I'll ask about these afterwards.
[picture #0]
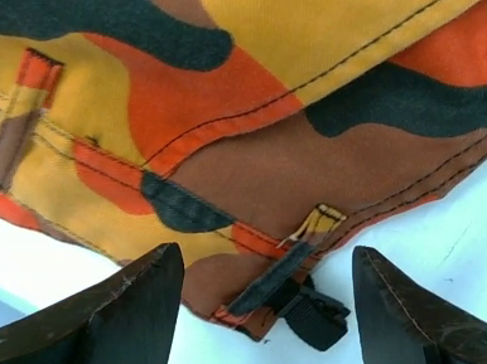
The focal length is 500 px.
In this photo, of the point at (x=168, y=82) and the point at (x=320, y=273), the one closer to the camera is the point at (x=168, y=82).
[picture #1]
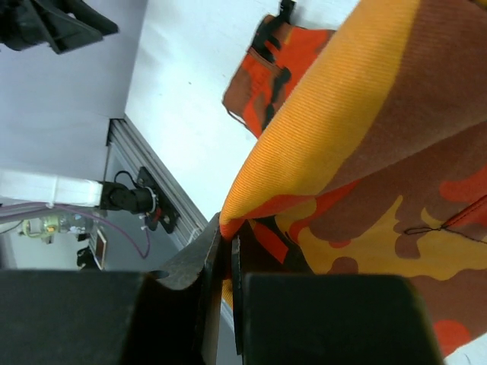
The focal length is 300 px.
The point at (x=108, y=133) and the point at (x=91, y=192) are 0.355m apart.
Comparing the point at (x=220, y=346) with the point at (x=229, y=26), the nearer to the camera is the point at (x=220, y=346).
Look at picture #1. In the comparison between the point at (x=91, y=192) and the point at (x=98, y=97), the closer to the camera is the point at (x=91, y=192).
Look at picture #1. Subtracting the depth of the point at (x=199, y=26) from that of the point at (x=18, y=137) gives 0.193m.
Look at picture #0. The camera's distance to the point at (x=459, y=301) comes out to 0.180m.
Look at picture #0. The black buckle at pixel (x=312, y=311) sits 0.182m from the camera.
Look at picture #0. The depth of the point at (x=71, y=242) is 0.199m.
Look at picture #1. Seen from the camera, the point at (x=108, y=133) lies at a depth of 0.920m.
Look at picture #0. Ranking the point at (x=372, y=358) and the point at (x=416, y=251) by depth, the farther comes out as the point at (x=416, y=251).
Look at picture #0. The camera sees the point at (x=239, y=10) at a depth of 0.131m.
